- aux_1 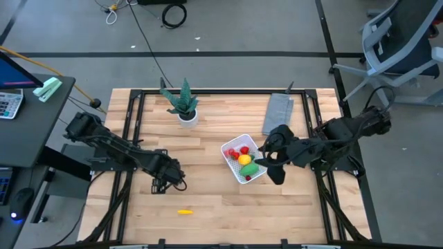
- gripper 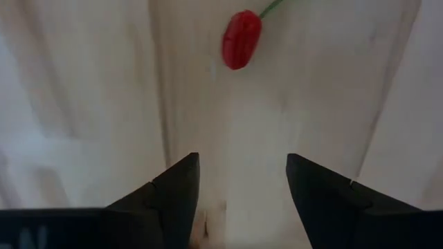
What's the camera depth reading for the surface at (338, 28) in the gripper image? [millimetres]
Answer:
123 mm.
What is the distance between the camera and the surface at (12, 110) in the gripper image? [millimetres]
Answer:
164 mm.
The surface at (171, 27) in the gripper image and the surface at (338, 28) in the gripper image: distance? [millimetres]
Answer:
94 mm.
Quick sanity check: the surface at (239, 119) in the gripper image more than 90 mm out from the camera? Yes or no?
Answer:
Yes.
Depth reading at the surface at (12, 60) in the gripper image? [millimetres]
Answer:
147 mm.
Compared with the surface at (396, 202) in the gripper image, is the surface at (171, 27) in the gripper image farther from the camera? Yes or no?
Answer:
Yes.
